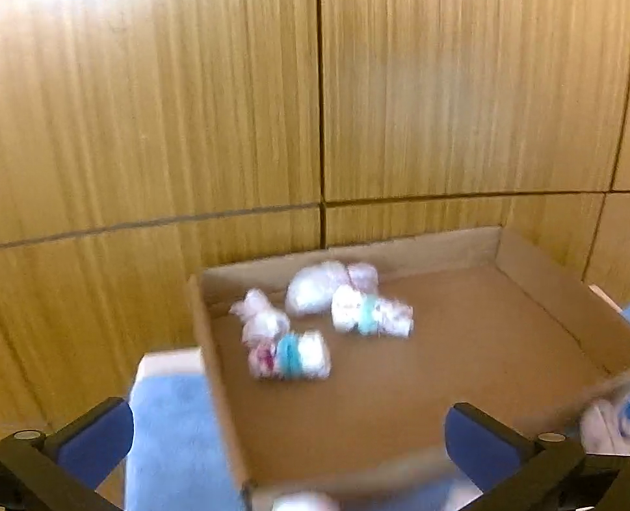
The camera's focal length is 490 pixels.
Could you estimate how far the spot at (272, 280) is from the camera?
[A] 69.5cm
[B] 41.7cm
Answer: B
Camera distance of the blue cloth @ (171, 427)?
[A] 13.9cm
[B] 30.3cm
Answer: B
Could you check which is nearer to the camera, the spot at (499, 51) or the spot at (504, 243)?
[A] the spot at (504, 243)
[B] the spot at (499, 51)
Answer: B
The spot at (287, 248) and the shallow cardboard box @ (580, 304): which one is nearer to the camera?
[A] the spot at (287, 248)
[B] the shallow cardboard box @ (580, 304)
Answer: B
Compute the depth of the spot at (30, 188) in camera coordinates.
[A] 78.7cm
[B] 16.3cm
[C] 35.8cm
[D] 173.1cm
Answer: C
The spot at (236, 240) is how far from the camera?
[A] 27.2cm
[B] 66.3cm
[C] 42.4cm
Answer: C
